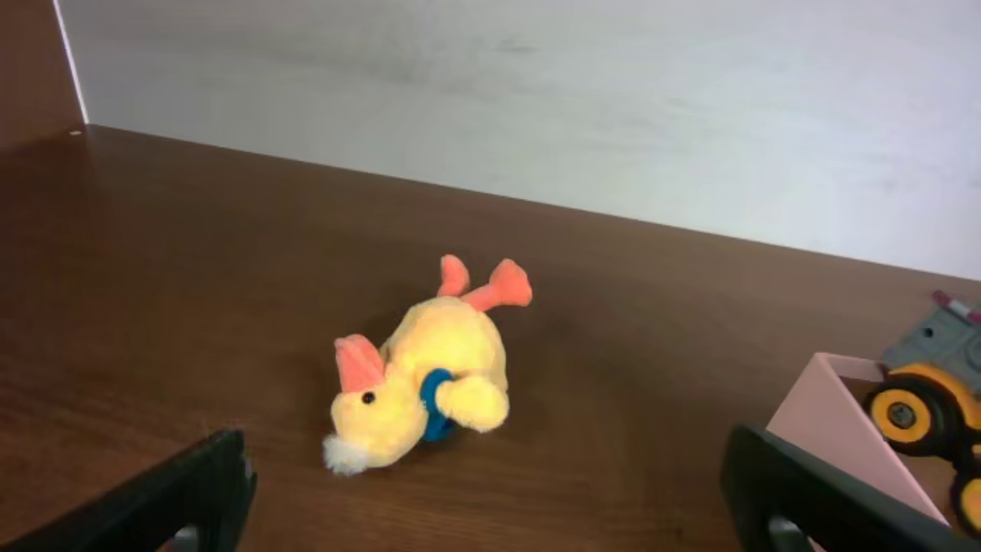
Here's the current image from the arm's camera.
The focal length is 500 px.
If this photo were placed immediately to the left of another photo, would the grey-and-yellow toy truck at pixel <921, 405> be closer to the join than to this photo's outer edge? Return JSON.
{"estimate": "yes"}
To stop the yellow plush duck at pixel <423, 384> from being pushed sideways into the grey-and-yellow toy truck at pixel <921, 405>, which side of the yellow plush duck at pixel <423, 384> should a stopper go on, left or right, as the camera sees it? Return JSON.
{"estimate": "right"}
